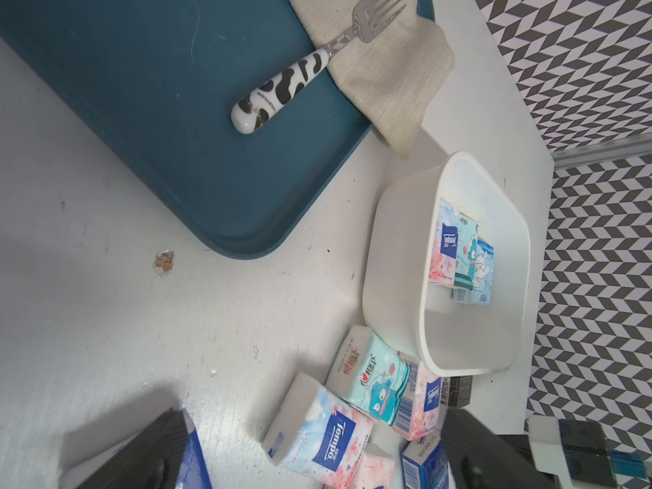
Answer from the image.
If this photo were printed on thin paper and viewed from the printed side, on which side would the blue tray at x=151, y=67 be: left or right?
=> Left
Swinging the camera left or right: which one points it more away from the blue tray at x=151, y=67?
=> Right
